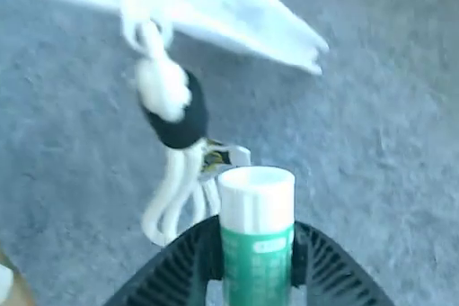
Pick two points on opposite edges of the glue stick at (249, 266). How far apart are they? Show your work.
True span: about 1.9 cm
Edge pixels: (224, 266), (291, 266)
Span in the image = 291 - 224 = 67 px
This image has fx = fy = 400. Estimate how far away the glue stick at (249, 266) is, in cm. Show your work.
Depth = focal length * true span / span in the image = 400 * 1.9 / 67 = 11.3 cm
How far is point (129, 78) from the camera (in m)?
0.27
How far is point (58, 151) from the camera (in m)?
0.24
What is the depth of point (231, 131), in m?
0.26
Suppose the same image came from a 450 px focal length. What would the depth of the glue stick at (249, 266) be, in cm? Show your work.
Depth = focal length * true span / span in the image = 450 * 1.9 / 67 = 12.8 cm
